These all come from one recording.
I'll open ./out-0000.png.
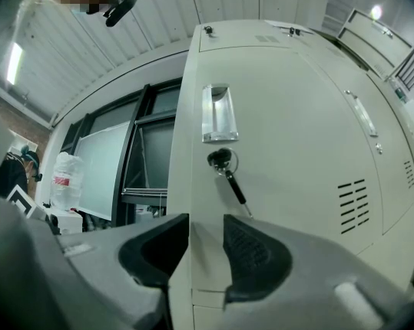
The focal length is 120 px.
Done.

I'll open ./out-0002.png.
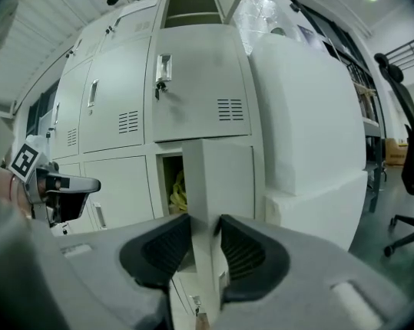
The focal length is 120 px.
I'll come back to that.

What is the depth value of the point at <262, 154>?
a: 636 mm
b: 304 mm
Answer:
b
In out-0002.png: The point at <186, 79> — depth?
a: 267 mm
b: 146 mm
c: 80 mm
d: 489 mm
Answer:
a
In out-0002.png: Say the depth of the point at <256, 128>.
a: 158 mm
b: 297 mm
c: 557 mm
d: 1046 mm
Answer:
b
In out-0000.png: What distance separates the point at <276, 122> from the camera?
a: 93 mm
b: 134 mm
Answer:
b
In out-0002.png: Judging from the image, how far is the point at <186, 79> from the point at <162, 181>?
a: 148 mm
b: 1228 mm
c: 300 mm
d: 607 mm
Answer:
c
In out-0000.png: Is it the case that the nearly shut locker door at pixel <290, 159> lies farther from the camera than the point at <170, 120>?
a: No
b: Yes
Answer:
a
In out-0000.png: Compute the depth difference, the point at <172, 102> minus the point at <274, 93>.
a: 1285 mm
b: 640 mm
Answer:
a
